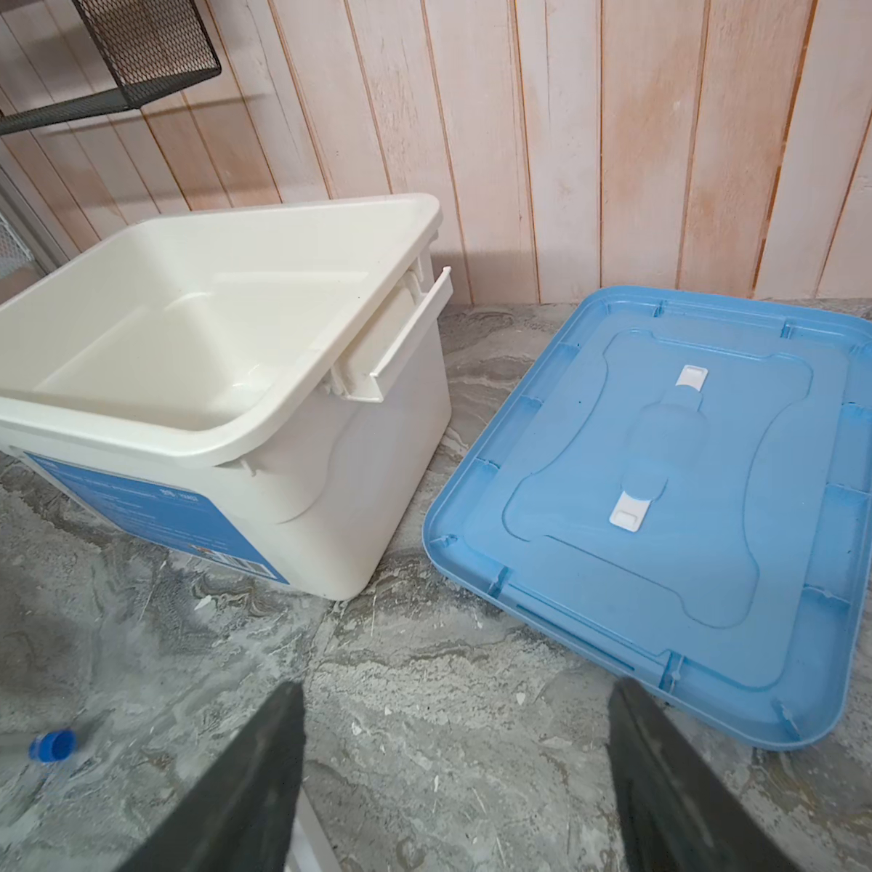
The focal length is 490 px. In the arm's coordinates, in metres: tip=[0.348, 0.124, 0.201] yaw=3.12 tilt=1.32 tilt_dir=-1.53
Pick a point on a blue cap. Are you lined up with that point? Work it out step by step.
Blue cap: pixel (50, 749)
Where the gripper would land if lowered straight down: below the image
Offset right in the image ~ -0.287 m
Offset up in the image ~ 0.064 m
Image right, in the arm's axes = (cos(yaw), sin(yaw)) = (cos(3.12), sin(3.12)) = (-1.000, 0.022)
Image up, in the arm's axes = (-sin(yaw), cos(yaw)) = (-0.022, -1.000)
Move = offset right * image right + offset up * image up = -0.287 * (-1.000, 0.022) + 0.064 * (-0.022, -1.000) = (0.286, -0.070) m
Goal = tip + move = (0.348, 0.124) + (0.286, -0.070) = (0.634, 0.054) m
Distance to move = sqrt(0.286**2 + (-0.070)**2) = 0.294 m
Lined up (within 0.02 m)? 0.294 >= 0.02, so no
